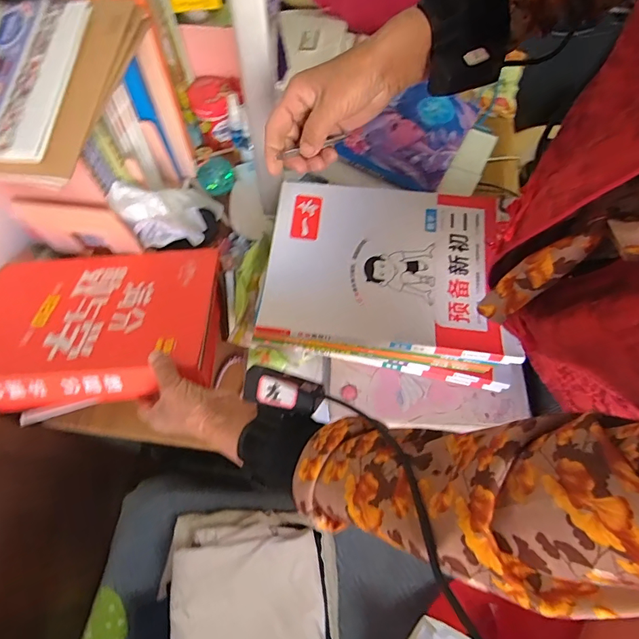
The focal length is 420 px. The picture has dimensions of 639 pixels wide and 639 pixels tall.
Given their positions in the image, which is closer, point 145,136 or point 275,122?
point 275,122

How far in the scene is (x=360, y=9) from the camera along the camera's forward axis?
2.478 ft

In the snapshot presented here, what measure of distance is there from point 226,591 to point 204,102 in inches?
28.93

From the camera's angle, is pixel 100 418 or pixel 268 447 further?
pixel 100 418

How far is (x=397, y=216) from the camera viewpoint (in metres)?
0.527

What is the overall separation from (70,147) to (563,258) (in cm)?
45.7

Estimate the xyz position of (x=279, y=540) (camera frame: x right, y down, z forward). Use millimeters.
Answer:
(-58, 316, 597)

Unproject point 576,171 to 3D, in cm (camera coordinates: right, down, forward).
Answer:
(14.5, -8.3, 23.5)

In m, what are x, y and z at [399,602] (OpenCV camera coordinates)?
(0.127, 0.450, 0.662)

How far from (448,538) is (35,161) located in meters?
0.482

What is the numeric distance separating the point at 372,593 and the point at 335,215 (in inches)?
23.40

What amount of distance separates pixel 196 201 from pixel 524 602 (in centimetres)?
63.8

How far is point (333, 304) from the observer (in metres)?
0.479

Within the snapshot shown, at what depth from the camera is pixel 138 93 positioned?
1.903ft

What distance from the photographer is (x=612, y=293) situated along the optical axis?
0.253 metres

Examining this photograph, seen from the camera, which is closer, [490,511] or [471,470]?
[490,511]

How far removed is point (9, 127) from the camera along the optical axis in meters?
0.407

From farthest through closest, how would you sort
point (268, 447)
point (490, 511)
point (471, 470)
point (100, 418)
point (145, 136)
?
point (145, 136) → point (100, 418) → point (268, 447) → point (471, 470) → point (490, 511)

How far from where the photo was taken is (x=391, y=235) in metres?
0.516

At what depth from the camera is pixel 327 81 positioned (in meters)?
0.363

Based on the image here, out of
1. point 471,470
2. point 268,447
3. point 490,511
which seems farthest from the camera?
point 268,447

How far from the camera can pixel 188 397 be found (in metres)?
0.406

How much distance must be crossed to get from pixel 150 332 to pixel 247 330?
0.374ft
